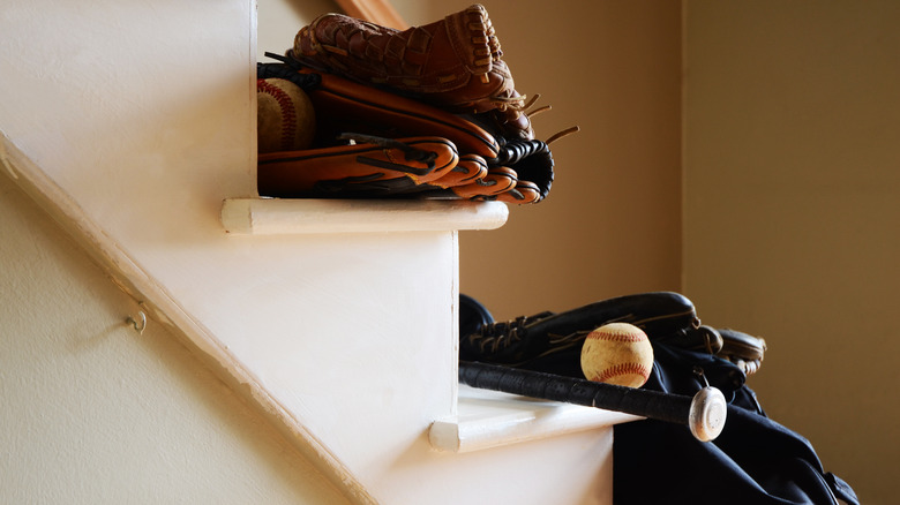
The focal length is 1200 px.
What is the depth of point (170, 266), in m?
0.986
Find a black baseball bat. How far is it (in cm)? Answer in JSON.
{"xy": [605, 396], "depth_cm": 123.7}
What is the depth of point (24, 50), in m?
0.920
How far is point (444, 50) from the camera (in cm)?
105.5
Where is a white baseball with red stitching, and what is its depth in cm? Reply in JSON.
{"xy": [617, 355], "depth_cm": 134.5}
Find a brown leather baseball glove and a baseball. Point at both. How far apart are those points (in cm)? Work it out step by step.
Brown leather baseball glove: at (398, 156), depth ≈ 102.1 cm
Baseball: at (283, 117), depth ≈ 109.7 cm
Difference in the image plane ≈ 11.7 cm
Depth difference = 109.7 - 102.1 = 7.6 cm
Total distance = √(difference in the image plane² + depth difference²) = √(11.7² + 7.6²) = 14.0 cm
